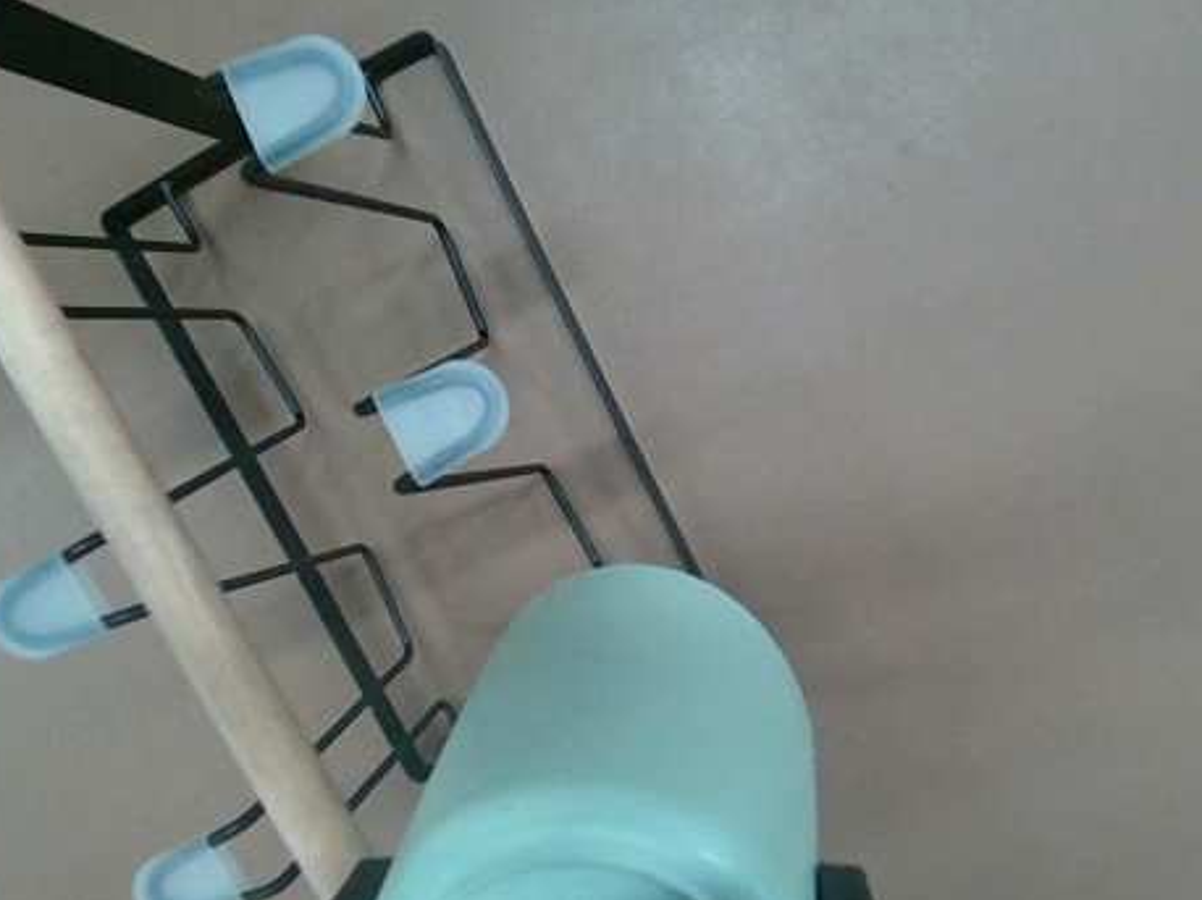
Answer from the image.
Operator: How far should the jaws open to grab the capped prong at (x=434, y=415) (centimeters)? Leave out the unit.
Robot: 2.5
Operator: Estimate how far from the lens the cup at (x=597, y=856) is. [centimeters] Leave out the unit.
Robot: 11.4
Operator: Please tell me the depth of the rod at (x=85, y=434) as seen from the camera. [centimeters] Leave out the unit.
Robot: 18.4
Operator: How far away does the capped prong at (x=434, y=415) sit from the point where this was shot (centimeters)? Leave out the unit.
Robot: 20.7
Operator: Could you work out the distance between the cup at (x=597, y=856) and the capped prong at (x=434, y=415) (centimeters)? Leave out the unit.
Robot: 11.9
